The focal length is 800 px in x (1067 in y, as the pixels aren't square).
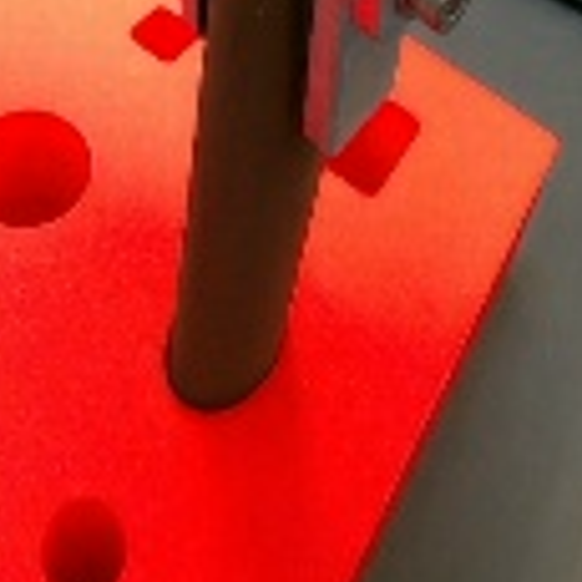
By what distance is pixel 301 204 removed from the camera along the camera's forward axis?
0.16m

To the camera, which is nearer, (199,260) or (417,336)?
(199,260)

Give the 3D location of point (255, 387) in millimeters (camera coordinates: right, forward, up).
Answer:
(-9, 198, -18)

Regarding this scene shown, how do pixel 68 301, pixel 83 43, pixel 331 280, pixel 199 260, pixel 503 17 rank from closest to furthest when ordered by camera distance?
1. pixel 199 260
2. pixel 68 301
3. pixel 331 280
4. pixel 83 43
5. pixel 503 17

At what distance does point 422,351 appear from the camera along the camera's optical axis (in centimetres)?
21.3

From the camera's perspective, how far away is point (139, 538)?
173mm

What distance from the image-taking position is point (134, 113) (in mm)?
232

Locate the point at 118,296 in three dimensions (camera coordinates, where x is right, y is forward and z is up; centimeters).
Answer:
(-4.5, 20.5, -0.1)

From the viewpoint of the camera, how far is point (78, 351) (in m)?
0.19

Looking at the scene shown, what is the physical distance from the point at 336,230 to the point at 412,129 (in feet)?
0.16

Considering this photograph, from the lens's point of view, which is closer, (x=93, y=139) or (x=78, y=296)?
(x=78, y=296)

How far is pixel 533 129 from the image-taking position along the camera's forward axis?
269mm

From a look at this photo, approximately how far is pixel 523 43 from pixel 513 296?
0.12 meters

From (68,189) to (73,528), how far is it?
89mm

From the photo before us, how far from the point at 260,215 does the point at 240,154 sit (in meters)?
0.01

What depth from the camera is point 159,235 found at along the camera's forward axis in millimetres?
217

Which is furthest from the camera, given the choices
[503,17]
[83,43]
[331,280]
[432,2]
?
[503,17]

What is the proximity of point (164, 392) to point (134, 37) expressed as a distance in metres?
0.10

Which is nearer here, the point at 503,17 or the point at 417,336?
the point at 417,336

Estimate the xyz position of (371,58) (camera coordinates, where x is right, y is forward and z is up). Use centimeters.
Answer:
(1.4, 13.3, 2.9)

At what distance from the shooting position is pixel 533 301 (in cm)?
29.2

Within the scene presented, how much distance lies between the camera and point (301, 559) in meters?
0.18

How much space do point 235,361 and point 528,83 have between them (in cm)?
22.4
